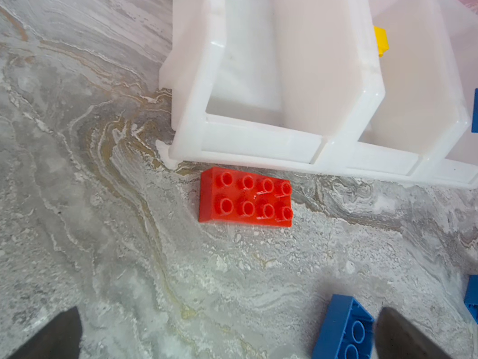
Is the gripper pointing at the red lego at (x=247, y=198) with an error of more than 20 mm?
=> Yes.
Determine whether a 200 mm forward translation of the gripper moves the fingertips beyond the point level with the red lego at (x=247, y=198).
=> Yes.
